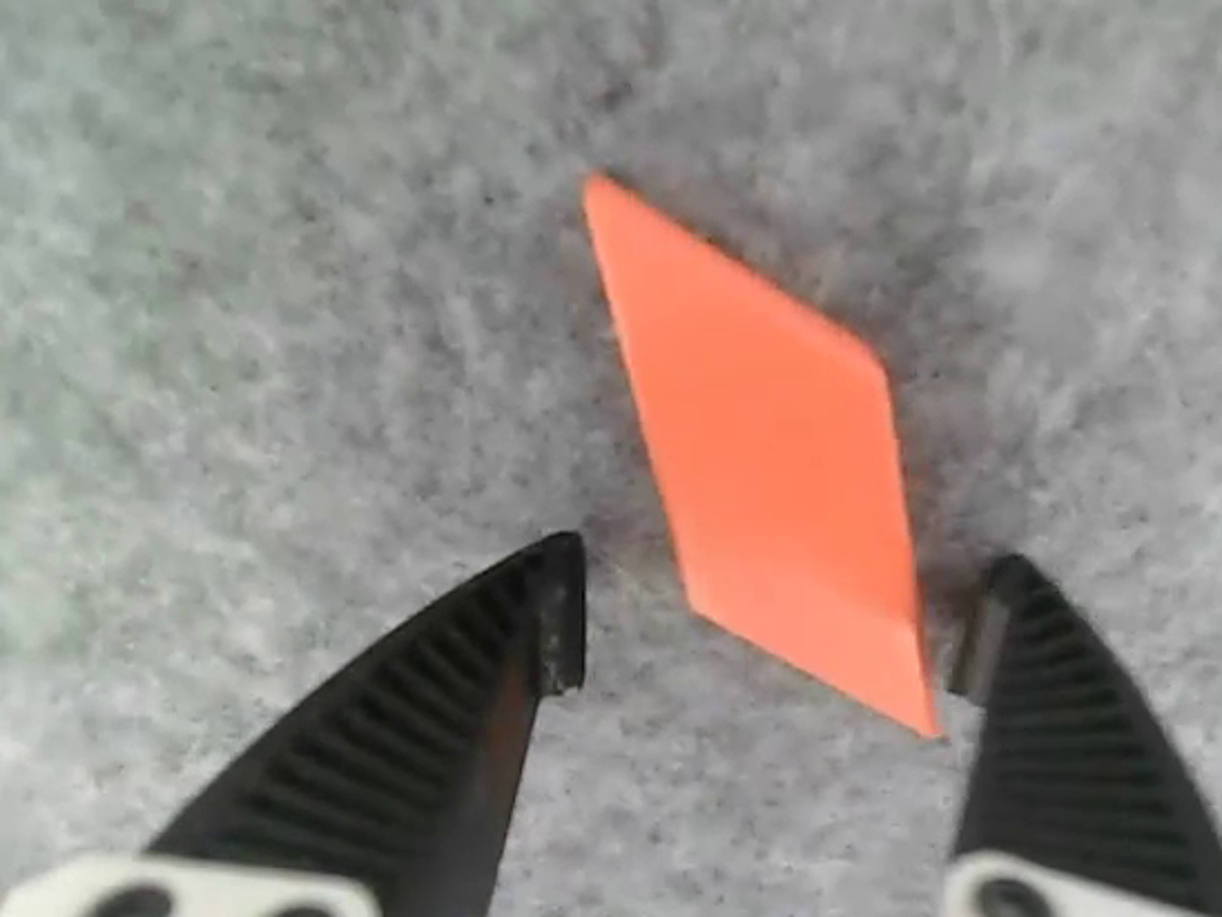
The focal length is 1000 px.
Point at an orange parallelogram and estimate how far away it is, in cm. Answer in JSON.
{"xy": [765, 449], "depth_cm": 10.8}
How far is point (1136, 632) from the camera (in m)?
0.12
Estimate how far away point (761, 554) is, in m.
0.11
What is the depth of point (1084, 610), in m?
0.12
